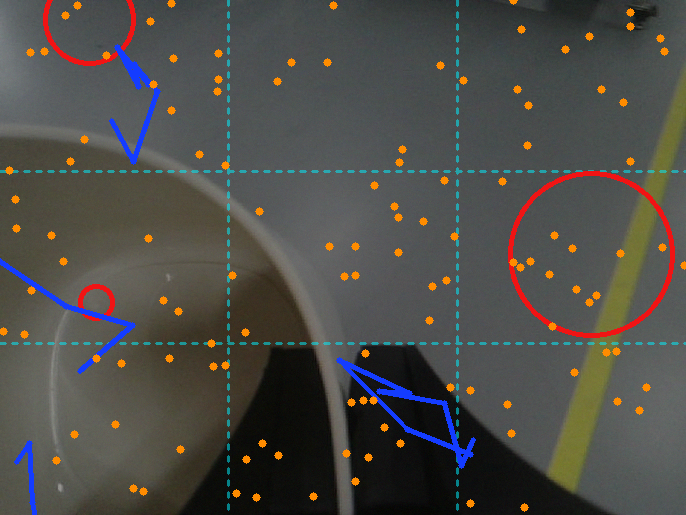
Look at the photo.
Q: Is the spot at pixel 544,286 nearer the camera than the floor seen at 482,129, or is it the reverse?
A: the spot at pixel 544,286
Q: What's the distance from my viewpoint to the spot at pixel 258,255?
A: approximately 17 cm
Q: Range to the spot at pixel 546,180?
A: approximately 156 cm
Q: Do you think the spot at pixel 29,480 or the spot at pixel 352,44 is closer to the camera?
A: the spot at pixel 29,480
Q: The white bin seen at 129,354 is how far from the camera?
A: approximately 18 cm
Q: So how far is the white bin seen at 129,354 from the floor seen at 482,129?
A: approximately 164 cm
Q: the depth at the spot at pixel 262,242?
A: approximately 13 cm
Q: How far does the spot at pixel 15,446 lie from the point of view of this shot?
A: approximately 16 cm
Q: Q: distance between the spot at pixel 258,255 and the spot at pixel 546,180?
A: approximately 153 cm
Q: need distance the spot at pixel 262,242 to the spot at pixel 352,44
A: approximately 197 cm
